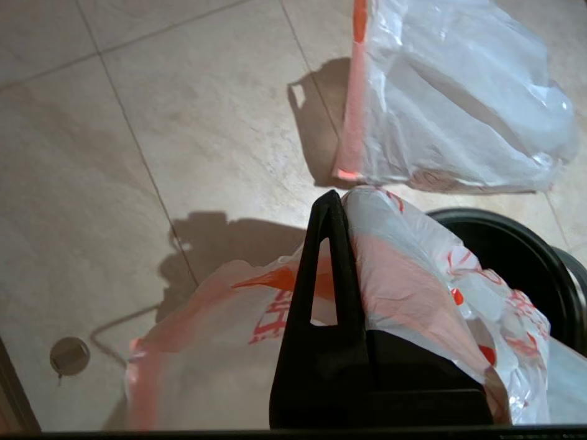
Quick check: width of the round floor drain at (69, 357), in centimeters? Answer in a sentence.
The breadth of the round floor drain at (69, 357) is about 6.0 cm.

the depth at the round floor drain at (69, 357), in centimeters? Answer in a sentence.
The distance from the camera to the round floor drain at (69, 357) is 63.5 cm.

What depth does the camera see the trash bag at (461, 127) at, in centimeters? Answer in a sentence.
The trash bag at (461, 127) is at a depth of 47.2 cm.

